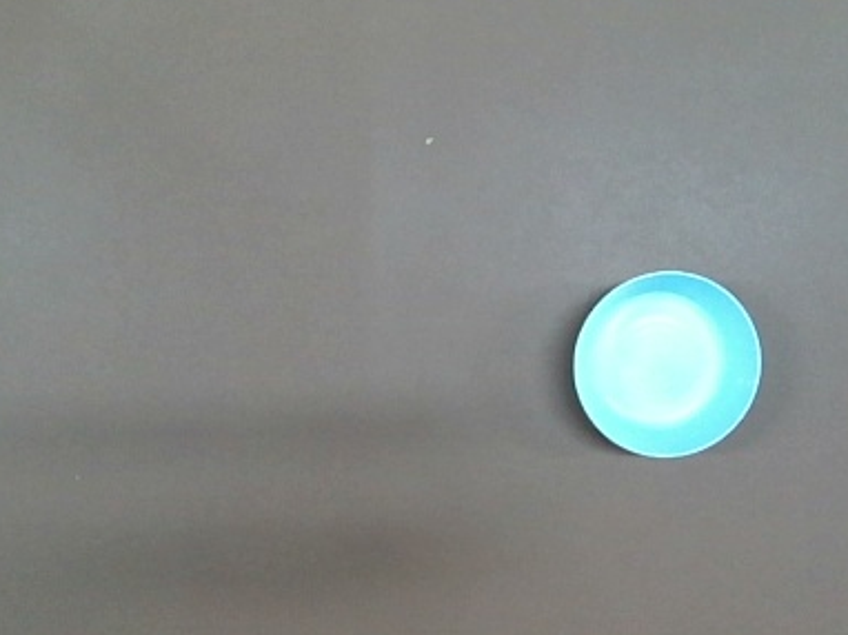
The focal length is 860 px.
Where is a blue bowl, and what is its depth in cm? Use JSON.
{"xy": [664, 363], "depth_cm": 58.7}
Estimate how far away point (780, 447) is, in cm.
60.0
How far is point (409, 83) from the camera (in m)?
0.57
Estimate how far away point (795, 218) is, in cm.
57.6
